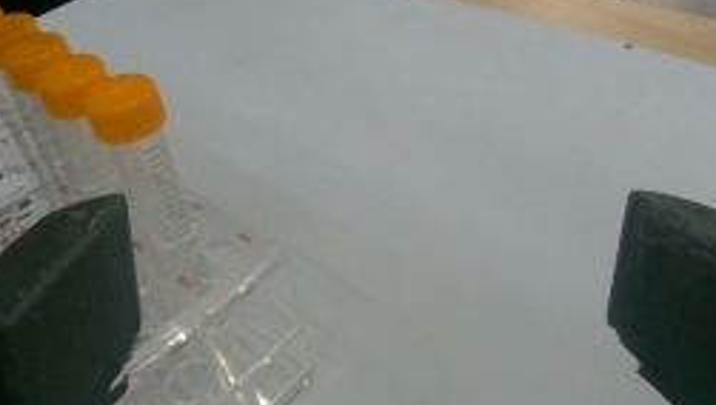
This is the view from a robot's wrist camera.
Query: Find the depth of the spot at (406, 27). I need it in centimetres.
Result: 44.0 centimetres.
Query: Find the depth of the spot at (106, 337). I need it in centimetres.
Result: 8.4 centimetres.
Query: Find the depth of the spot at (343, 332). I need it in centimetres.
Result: 25.2 centimetres.
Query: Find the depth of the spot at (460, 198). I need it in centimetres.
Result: 30.8 centimetres.
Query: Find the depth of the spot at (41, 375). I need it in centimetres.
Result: 6.9 centimetres.
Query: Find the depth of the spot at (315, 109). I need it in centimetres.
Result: 37.1 centimetres.
